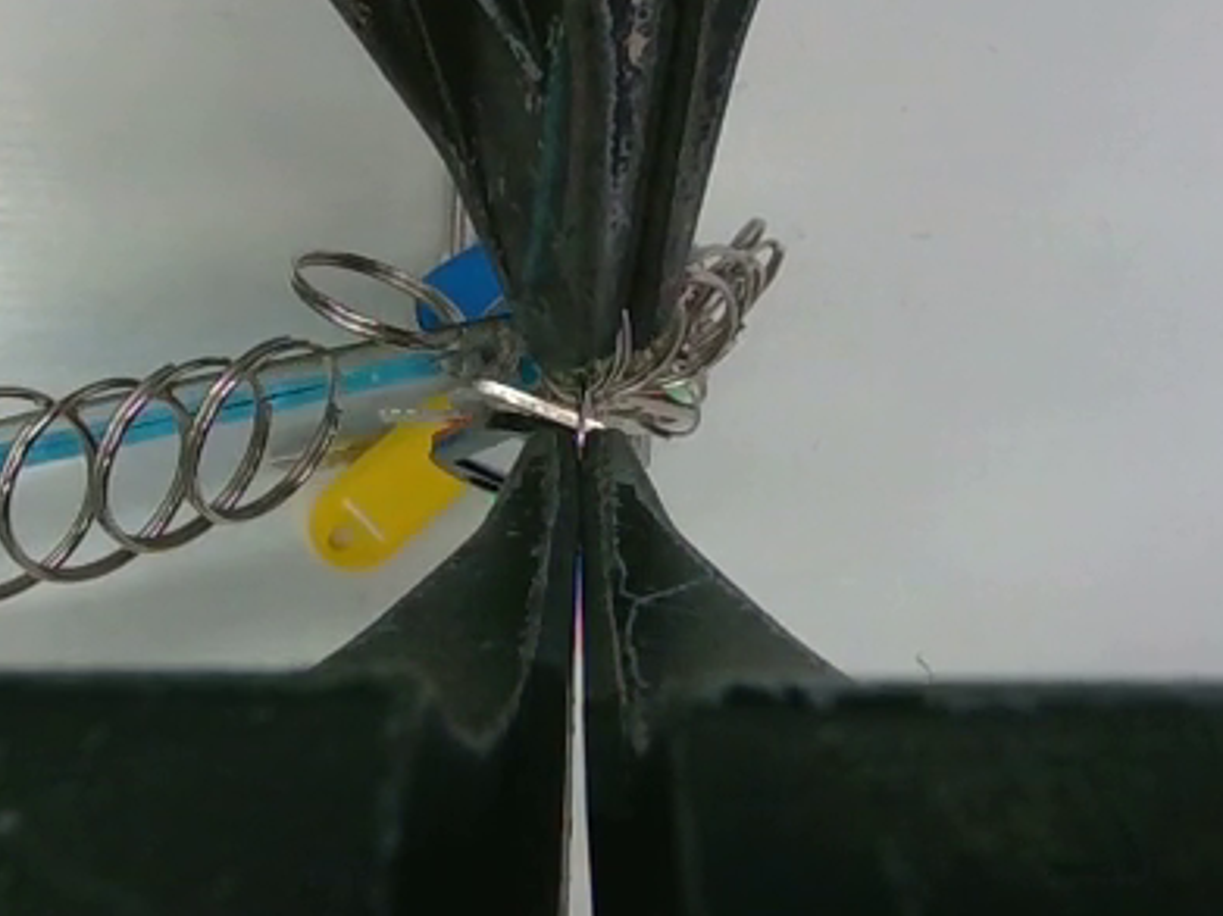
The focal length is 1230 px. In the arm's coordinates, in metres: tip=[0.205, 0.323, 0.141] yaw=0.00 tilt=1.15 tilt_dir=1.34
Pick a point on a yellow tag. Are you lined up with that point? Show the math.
Yellow tag: pixel (392, 495)
Spot straight below the gripper: (325, 500)
Offset right in the image: about 0.011 m
Offset up in the image: about 0.001 m
Image right, in the arm's axes = (cos(yaw), sin(yaw)) = (cos(0.00), sin(0.00)) = (1.000, 0.000)
Image up, in the arm's axes = (-sin(yaw), cos(yaw)) = (0.000, 1.000)
Move = offset right * image right + offset up * image up = 0.011 * (1.000, 0.000) + 0.001 * (0.000, 1.000) = (0.011, 0.001) m
Target = tip + move = (0.205, 0.323) + (0.011, 0.001) = (0.216, 0.324) m
Distance to move = sqrt(0.011^2 + 0.001^2) = 0.011 m
Lined up (within 0.02 m)? 0.011 < 0.02, so yes
